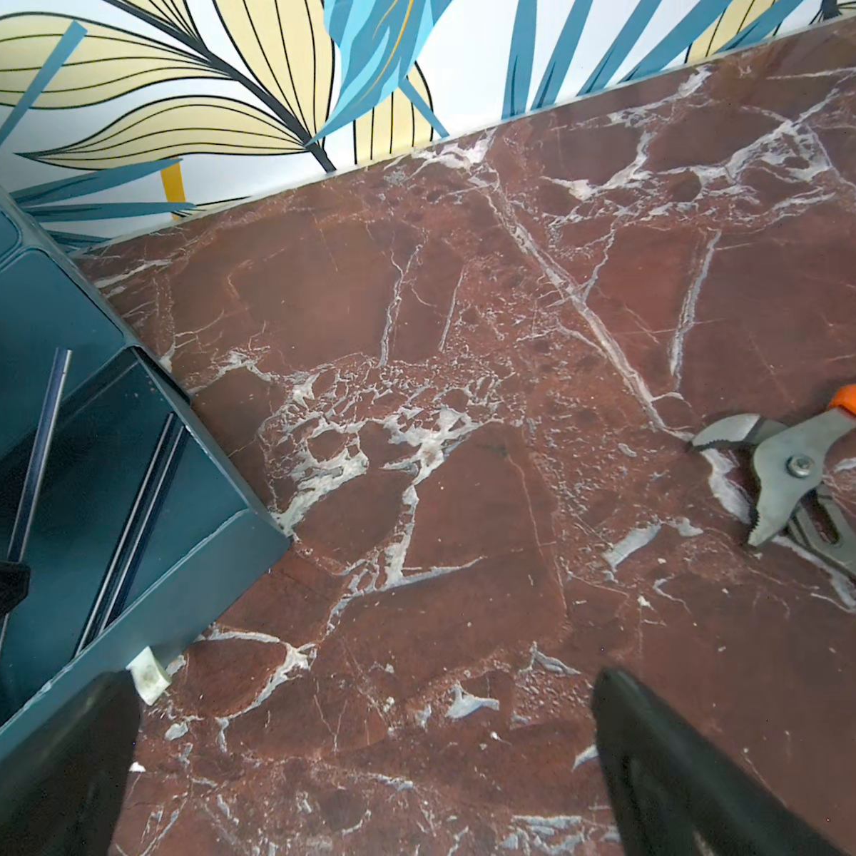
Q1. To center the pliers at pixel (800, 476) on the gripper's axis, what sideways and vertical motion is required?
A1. Go 21.2 cm to the right and 3.8 cm down.

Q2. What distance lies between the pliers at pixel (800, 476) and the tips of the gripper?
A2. That's about 25.5 cm.

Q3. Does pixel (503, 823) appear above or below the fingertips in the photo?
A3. Pixel (503, 823) appears below the fingertips in the photo.

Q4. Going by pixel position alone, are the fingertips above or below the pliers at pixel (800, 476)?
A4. The fingertips appear below the pliers at pixel (800, 476) in the 2D image.

